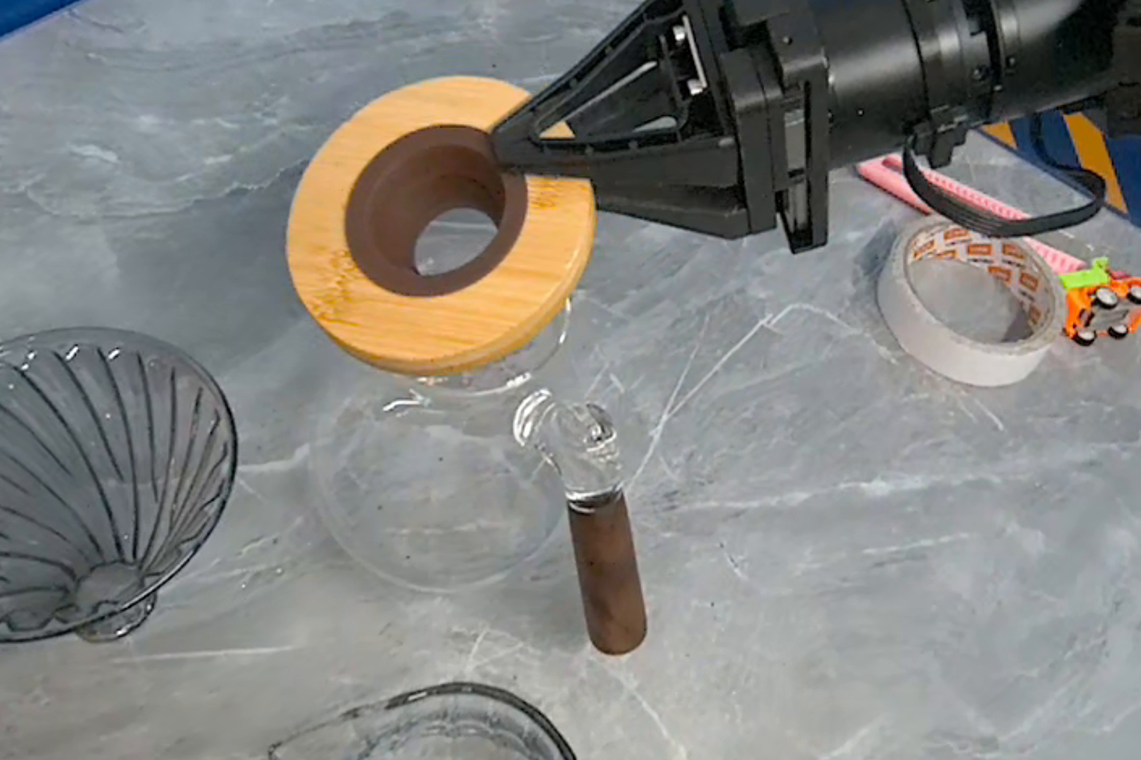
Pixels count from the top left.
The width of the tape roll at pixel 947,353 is 9.9 cm.
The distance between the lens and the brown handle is 37.2 cm.
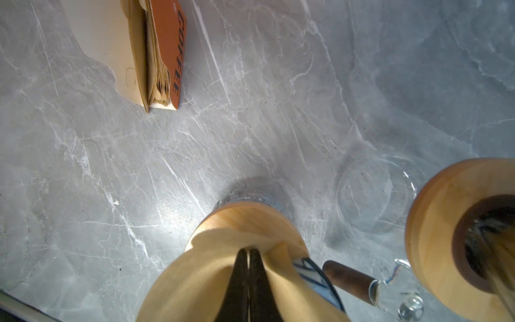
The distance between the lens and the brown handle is 16.9 cm.
